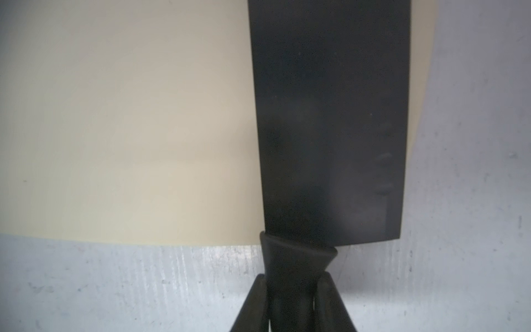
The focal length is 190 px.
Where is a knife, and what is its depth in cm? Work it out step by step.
Position in the image: (331, 129)
Edge pixels: (260, 165), (405, 165)
Apparent size = 405 - 260 = 145 px
True size ≈ 6.9 cm
Distance = focal length · true size / apparent size = 190 · 6.9 / 145 = 9.0 cm
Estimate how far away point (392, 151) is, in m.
0.09
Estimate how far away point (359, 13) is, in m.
0.08
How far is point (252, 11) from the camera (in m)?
0.08
